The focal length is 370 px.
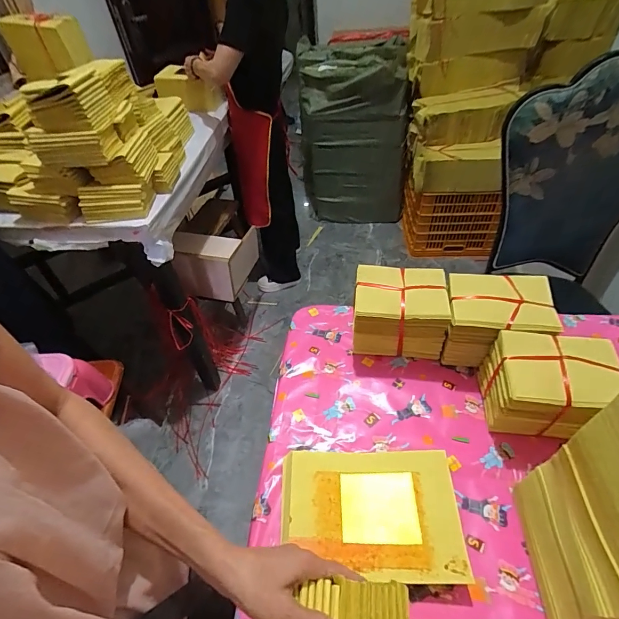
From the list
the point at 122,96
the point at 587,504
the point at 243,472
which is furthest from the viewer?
the point at 243,472

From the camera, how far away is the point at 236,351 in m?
1.677

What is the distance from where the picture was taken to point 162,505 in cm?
34.3

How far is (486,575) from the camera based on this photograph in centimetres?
48.1

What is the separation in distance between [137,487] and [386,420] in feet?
1.355

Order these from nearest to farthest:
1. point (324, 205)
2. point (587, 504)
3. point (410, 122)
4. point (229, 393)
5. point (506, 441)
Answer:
point (587, 504), point (506, 441), point (229, 393), point (410, 122), point (324, 205)

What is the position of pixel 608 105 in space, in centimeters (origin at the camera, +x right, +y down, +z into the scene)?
(71.2, -48.5, 90.0)

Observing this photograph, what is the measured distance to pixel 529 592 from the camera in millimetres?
470

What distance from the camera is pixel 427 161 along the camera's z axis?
1.596m

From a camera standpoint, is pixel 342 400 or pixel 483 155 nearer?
pixel 342 400

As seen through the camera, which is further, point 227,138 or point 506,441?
point 227,138

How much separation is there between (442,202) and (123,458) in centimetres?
170.4

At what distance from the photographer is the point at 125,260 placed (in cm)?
177.6

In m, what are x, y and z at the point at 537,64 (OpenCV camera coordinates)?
(0.923, -0.993, 1.527)

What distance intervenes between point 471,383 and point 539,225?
78.5 cm

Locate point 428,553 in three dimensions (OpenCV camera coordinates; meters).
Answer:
(0.150, 0.309, 0.473)

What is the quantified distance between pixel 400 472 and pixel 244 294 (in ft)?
4.835

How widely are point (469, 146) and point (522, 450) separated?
1.378 m

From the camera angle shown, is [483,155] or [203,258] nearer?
[203,258]

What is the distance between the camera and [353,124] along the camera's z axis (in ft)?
6.115

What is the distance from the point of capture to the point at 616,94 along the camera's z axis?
0.884 metres

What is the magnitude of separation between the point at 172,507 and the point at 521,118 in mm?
1164

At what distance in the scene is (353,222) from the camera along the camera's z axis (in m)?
2.169
